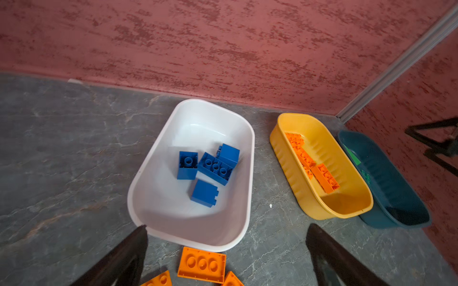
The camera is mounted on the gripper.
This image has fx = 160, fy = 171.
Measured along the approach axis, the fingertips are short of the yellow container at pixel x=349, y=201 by 20.9 cm.
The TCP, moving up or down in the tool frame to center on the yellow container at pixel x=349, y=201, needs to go 19.5 cm down.
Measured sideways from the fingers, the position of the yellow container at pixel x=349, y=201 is 28.4 cm right.
